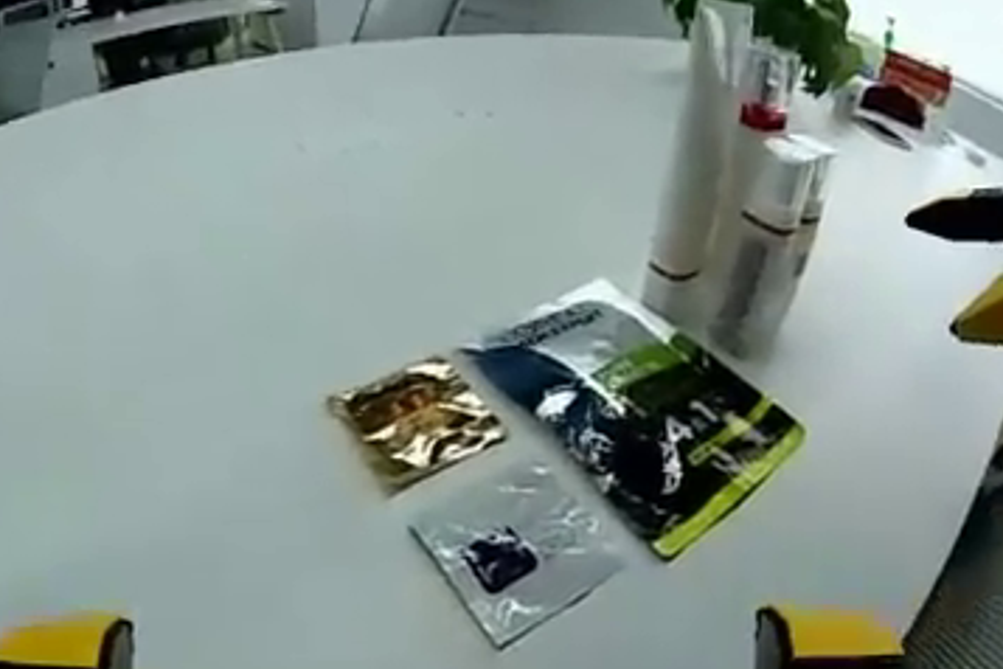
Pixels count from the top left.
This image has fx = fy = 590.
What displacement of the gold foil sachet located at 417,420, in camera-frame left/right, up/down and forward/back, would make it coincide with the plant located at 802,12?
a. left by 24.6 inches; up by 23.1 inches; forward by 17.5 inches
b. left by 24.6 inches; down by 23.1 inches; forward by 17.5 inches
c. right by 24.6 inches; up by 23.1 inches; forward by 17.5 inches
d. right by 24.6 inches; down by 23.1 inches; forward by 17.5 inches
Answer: c. right by 24.6 inches; up by 23.1 inches; forward by 17.5 inches
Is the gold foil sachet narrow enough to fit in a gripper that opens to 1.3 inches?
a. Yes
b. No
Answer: b. No
